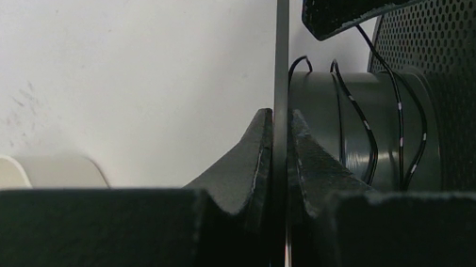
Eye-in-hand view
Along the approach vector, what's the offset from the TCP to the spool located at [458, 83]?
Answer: 0.8 inches
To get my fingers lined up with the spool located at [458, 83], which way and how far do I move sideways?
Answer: 2.7 inches right
